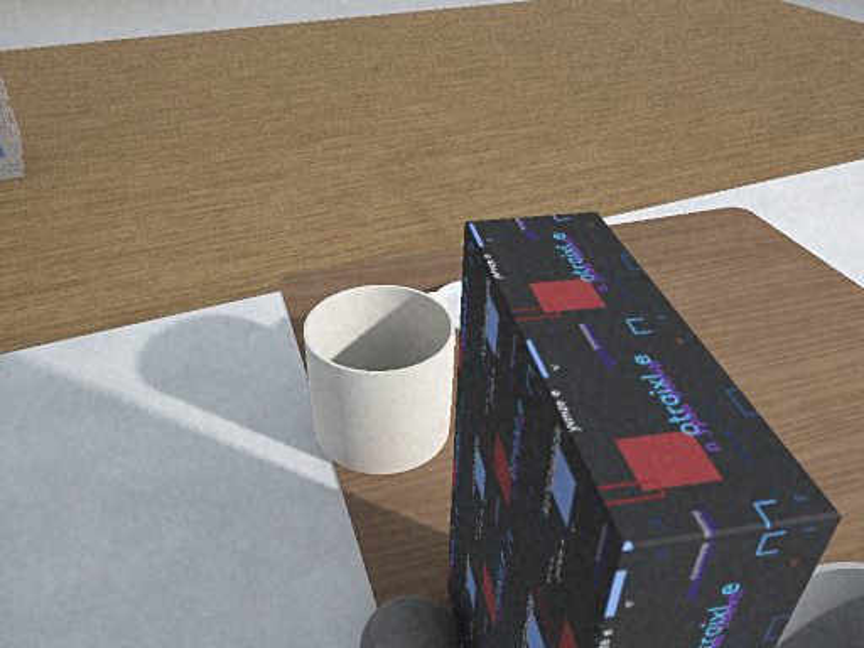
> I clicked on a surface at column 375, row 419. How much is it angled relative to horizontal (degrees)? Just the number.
89
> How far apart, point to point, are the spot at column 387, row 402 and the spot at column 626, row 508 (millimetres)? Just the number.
258
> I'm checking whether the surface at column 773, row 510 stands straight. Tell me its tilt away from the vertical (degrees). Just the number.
90
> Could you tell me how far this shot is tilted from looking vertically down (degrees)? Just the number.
54
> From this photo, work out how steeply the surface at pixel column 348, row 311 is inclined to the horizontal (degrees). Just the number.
90
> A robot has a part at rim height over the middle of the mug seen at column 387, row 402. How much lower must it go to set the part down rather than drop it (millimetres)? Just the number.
74
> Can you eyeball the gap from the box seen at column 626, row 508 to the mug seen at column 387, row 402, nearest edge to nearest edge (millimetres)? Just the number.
81
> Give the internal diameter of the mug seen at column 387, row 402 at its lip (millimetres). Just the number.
82
